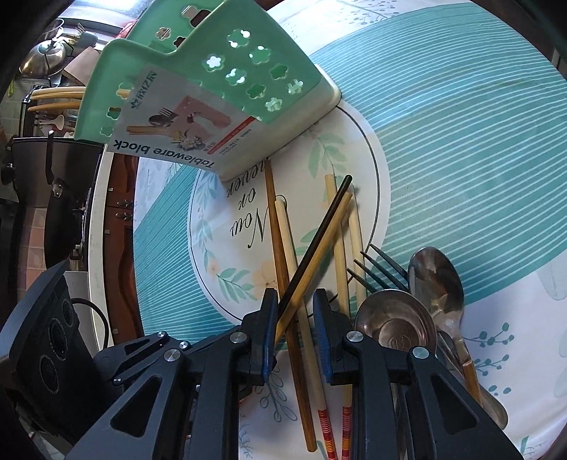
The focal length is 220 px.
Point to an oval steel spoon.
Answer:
(436,279)

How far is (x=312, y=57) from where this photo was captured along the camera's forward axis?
0.145 meters

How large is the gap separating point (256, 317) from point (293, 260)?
60 mm

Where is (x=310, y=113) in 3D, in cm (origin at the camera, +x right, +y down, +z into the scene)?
(1.5, -10.1, 14.6)

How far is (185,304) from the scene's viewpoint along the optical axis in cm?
23.7

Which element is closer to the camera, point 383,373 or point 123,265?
point 383,373

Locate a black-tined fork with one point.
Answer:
(383,269)

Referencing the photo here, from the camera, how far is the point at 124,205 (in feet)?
1.663

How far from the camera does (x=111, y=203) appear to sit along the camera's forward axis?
47.1cm

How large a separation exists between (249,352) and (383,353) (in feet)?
0.165

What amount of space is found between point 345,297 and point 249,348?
2.76 inches

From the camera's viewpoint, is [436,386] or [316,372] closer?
[436,386]

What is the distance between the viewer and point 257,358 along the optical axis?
2.87 inches

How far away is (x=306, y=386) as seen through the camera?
141 millimetres

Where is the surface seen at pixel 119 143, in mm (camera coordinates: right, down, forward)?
(-125, -74, 111)

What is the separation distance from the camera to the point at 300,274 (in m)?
0.133

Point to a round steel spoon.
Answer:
(394, 329)

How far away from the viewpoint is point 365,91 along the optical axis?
12.3 cm
